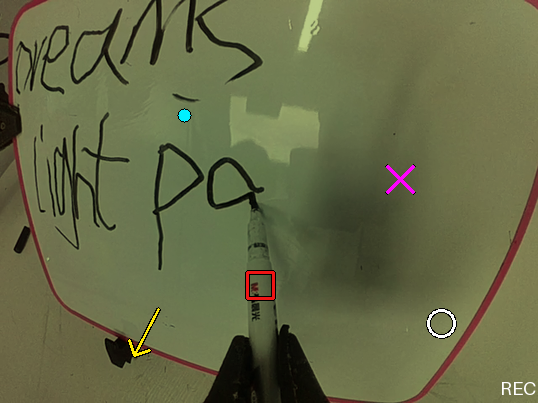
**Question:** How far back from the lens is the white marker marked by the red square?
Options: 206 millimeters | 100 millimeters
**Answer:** 100 millimeters

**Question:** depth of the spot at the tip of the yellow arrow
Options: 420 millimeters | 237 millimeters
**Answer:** 237 millimeters

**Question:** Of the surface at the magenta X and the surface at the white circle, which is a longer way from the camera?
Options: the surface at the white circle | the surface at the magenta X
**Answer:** the surface at the white circle

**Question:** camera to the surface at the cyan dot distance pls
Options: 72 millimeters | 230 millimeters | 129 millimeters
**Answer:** 129 millimeters

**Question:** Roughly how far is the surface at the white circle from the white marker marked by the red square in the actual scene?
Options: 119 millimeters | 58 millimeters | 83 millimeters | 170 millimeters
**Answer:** 119 millimeters

